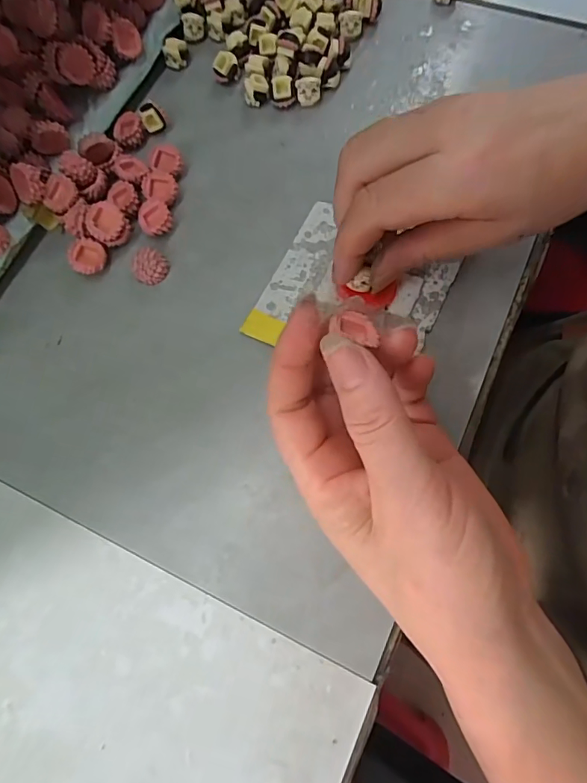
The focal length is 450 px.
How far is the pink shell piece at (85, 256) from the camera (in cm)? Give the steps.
Edge pixels: (67, 256), (108, 256)
True span: about 2.3 cm
Apparent span = 108 - 67 = 41 px
Depth = focal length * true span / apparent span = 450 * 2.3 / 41 = 25.2 cm
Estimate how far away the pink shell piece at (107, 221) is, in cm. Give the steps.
Edge pixels: (107, 201), (108, 247)
True span: about 2.6 cm
Apparent span = sqrt((108 - 107)^2 + (247 - 201)^2) = 46 px
Depth = focal length * true span / apparent span = 450 * 2.6 / 46 = 25.4 cm
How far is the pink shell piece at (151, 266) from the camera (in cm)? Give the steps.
Edge pixels: (150, 247), (150, 286)
True span: about 2.2 cm
Apparent span = 286 - 247 = 39 px
Depth = focal length * true span / apparent span = 450 * 2.2 / 39 = 25.4 cm
